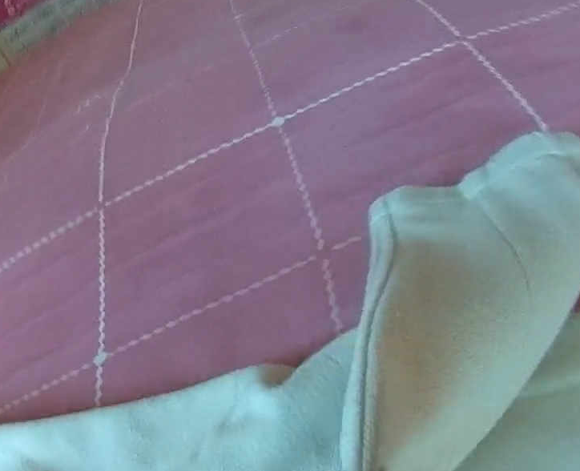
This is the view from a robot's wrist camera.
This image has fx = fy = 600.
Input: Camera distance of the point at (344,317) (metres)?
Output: 0.286 metres
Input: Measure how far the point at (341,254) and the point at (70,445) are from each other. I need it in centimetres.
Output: 17.6 centimetres
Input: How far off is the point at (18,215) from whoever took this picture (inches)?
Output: 20.8 inches
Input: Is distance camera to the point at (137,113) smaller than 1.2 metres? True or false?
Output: true
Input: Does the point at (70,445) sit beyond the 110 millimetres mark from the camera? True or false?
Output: true
